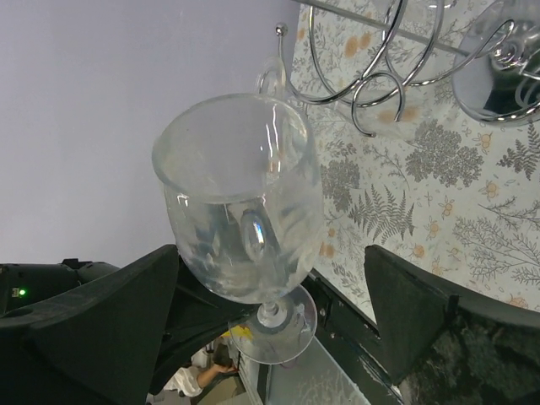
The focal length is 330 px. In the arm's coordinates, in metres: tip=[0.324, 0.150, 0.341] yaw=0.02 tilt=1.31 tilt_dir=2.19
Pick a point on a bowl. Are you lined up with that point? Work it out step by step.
Bowl: at (240, 202)
Where the gripper would land, going straight down: right of the image
Offset right in the image ≈ 0.028 m, after correcting for the viewing angle (in raw pixels, the point is left of the landing spot)
Offset up in the image ≈ 0.018 m
Image right, in the arm's axes = (cos(yaw), sin(yaw)) = (cos(0.02), sin(0.02)) = (1.000, 0.020)
Image up, in the arm's axes = (-sin(yaw), cos(yaw)) = (-0.020, 1.000)
Move = offset right × image right + offset up × image up = 0.028 × (1.000, 0.020) + 0.018 × (-0.020, 1.000) = (0.028, 0.019) m
New position = tip + move = (0.324, 0.150) + (0.028, 0.019) = (0.352, 0.169) m
Distance to move = √(0.028² + 0.019²) = 0.034 m
Lined up (within 0.02 m)? 0.034 ≥ 0.02, so no
